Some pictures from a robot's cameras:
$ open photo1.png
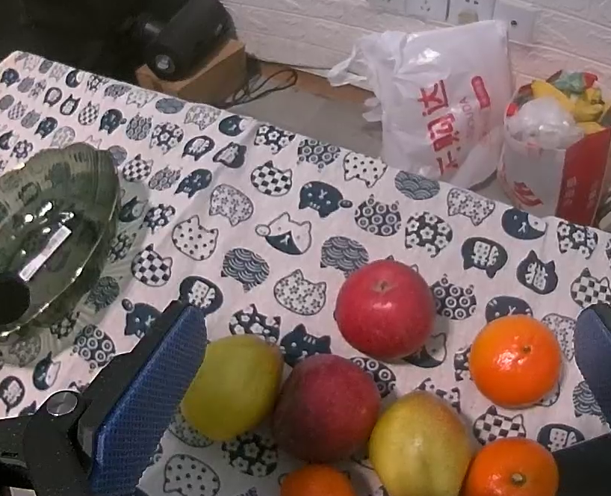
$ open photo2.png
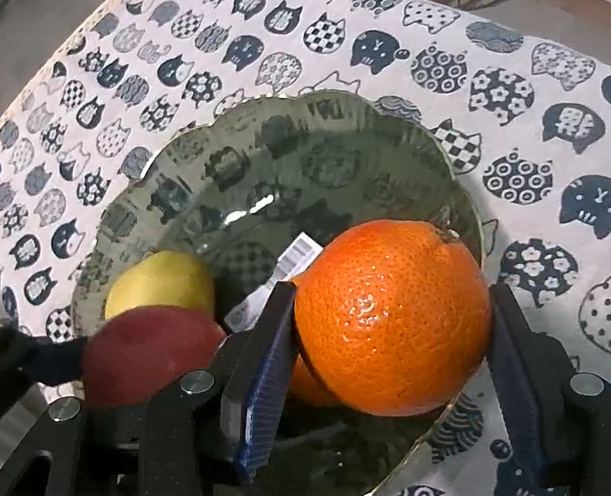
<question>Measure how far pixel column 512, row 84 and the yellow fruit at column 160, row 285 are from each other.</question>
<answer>Close to 9.4 in.</answer>
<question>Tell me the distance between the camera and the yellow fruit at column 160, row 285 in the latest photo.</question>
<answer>The yellow fruit at column 160, row 285 in the latest photo sits about 9.6 in away.</answer>
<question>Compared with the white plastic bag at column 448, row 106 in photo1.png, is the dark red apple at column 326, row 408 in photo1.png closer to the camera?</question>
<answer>yes</answer>
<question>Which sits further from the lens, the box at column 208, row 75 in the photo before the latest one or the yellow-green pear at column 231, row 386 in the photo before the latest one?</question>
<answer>The box, by depth.</answer>
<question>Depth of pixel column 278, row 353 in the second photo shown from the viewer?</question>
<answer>It's about 3.9 in away.</answer>
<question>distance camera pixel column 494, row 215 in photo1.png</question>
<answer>The camera is 14.6 in from pixel column 494, row 215 in photo1.png.</answer>
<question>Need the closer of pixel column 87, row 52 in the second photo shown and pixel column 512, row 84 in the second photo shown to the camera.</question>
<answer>Pixel column 512, row 84 in the second photo shown is nearer.</answer>
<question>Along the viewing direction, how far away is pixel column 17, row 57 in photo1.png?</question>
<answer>Looks like 25.5 in.</answer>
